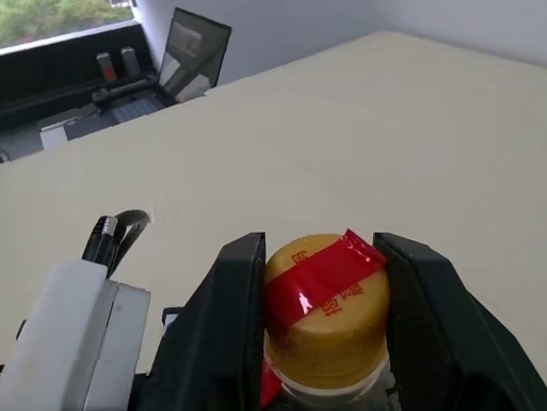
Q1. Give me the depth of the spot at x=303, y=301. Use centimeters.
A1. 8

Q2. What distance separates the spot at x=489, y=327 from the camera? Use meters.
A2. 0.06

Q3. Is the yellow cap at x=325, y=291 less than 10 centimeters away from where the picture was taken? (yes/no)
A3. yes

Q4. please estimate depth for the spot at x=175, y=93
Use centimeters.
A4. 95

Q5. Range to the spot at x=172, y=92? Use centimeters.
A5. 96

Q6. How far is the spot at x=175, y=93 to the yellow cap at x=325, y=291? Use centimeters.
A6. 94

